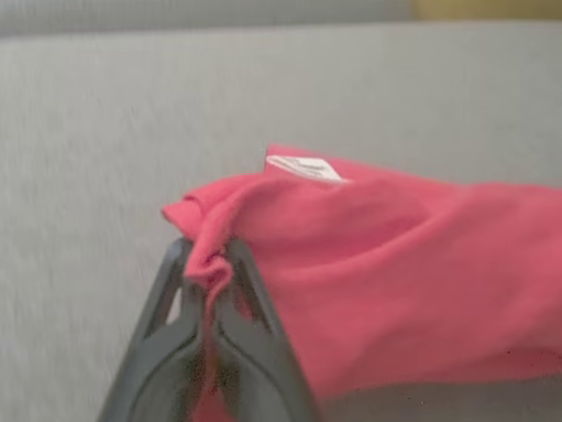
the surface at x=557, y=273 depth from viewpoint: 18.1 cm
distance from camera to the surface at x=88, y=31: 49.6 cm
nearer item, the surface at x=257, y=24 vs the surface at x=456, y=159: the surface at x=456, y=159
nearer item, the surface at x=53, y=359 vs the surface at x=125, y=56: the surface at x=53, y=359
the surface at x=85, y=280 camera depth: 19.8 cm
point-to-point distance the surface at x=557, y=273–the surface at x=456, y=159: 12.6 cm
